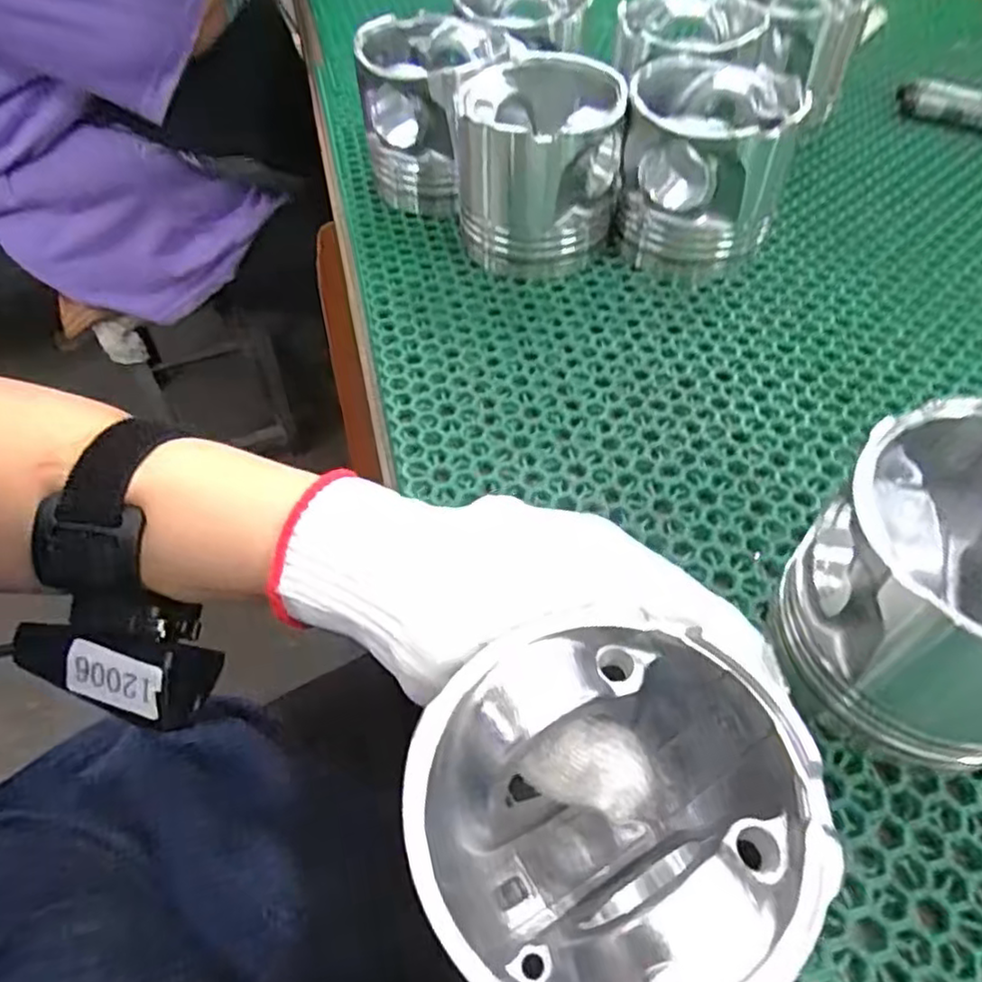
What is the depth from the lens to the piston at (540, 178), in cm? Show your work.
Edges: (540, 51), (540, 277)
Actual span across the view ~ 13.5 cm
Span in pixels = 277 - 51 = 226 px
Focal length ~ 680 px
Depth = focal length * actual span / span in pixels = 680 * 13.5 / 226 = 40.6 cm
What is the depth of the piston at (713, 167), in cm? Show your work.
Edges: (696, 56), (696, 282)
Actual span across the view ~ 13.4 cm
Span in pixels = 282 - 56 = 226 px
Depth = focal length * actual span / span in pixels = 680 * 13.4 / 226 = 40.3 cm
